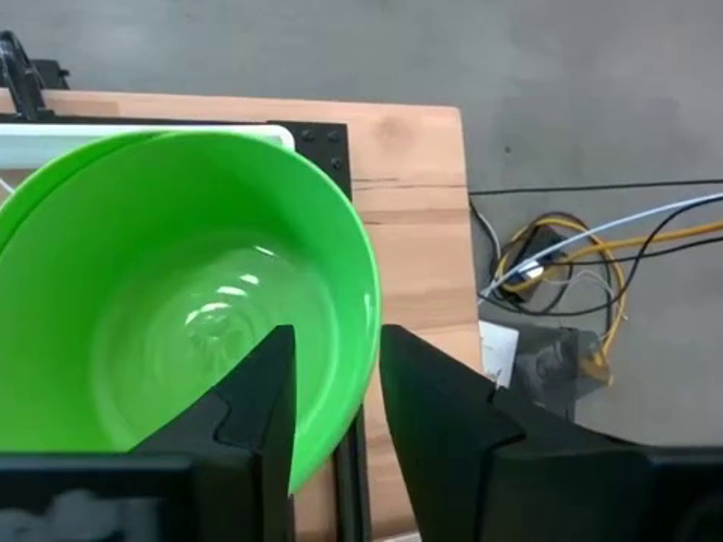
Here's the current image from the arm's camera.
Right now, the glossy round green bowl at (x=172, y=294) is 8.9 centimetres from the gripper tips.
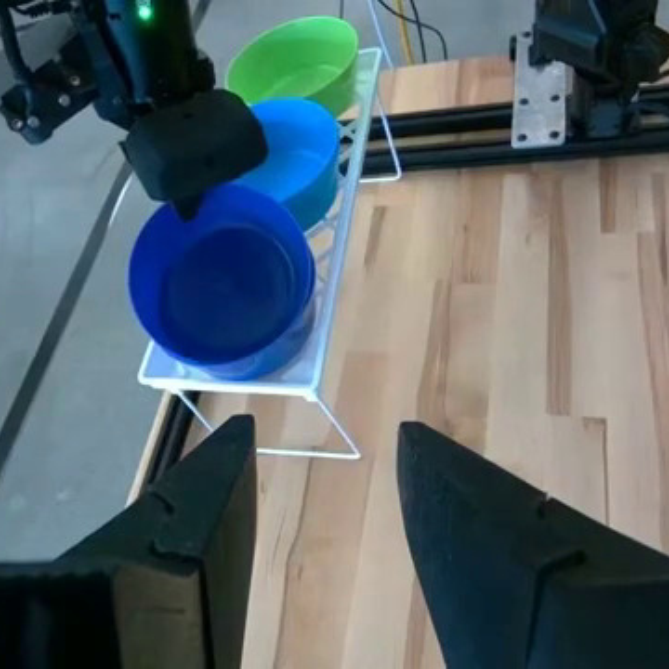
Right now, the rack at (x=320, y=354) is 28.5 centimetres from the gripper tips.
